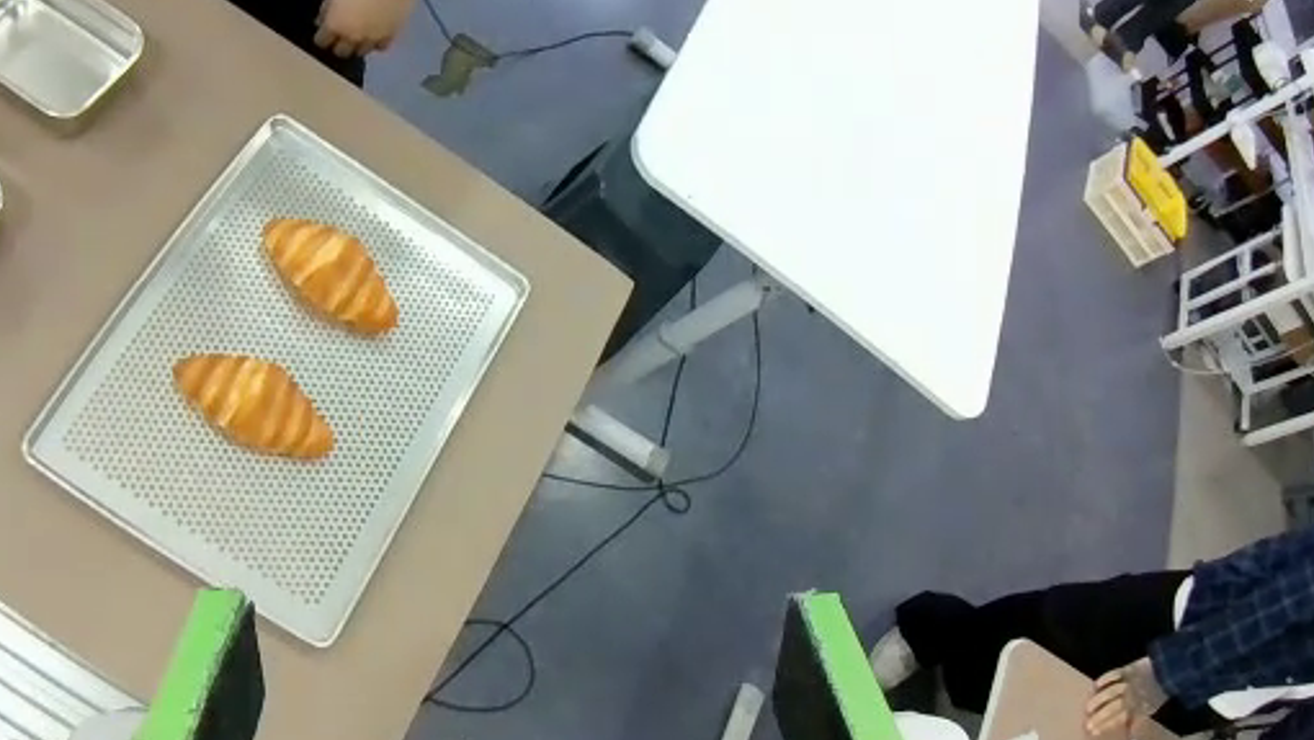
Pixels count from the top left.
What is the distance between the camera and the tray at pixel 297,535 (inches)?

Close to 30.2 inches.

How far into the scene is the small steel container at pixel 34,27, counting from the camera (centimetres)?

Around 80.0 centimetres.

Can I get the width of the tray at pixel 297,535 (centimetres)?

Maybe 30.9 centimetres.

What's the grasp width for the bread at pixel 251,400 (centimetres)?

About 7.3 centimetres.

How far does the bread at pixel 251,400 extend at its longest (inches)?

Approximately 4.9 inches.

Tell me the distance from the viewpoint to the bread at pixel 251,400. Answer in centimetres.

Estimated at 74.1 centimetres.

